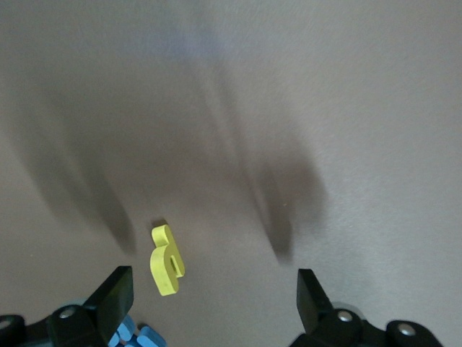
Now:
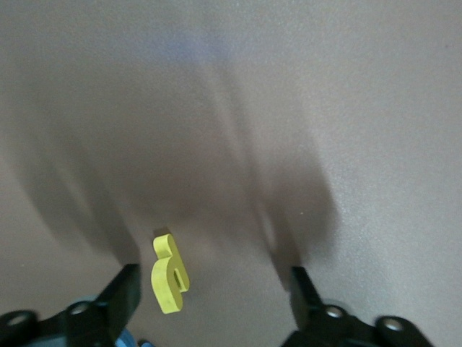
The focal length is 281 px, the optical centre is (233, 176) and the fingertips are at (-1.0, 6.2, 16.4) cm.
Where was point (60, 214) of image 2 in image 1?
[64, 203]
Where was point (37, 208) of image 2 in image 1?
[43, 197]
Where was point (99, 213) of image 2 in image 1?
[100, 203]
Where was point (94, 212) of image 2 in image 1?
[96, 202]
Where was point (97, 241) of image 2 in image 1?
[99, 228]
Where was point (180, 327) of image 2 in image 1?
[177, 309]
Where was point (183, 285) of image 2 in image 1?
[179, 271]
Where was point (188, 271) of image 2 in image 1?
[184, 258]
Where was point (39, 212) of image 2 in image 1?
[45, 201]
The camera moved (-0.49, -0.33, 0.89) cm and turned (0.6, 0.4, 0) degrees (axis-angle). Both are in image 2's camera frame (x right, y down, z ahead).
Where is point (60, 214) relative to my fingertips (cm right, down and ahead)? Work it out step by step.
In image 1: (64, 203)
Lens distortion: small
With the camera's turn undone = (64, 203) rotated by (-0.6, -0.4, 0) degrees = (61, 206)
Shift in y = 206 - 214 = -8 px, too small to triangulate
Depth by eye ≈ 14.9 cm
Right of the camera = (x - centre x) * depth / focal length = (60 - 233) * 14.9 / 281 = -9.2 cm
Down from the camera = (y - centre y) * depth / focal length = (214 - 176) * 14.9 / 281 = 2.0 cm
Offset = (right, down, depth) - fingertips = (-9.2, 2.0, 14.9) - (-1.0, 6.2, 16.4) = (-8.2, -4.2, -1.5) cm
Between the fingers? no
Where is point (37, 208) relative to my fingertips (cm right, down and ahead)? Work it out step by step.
In image 1: (43, 197)
Lens distortion: small
With the camera's turn undone = (43, 197) rotated by (-0.6, -0.4, 0) degrees = (40, 200)
Shift in y = 200 - 208 = -8 px, too small to triangulate
Depth by eye ≈ 14.9 cm
Right of the camera = (x - centre x) * depth / focal length = (37 - 233) * 14.9 / 281 = -10.4 cm
Down from the camera = (y - centre y) * depth / focal length = (208 - 176) * 14.9 / 281 = 1.7 cm
Offset = (right, down, depth) - fingertips = (-10.4, 1.7, 14.9) - (-1.0, 6.2, 16.4) = (-9.4, -4.5, -1.5) cm
Between the fingers? no
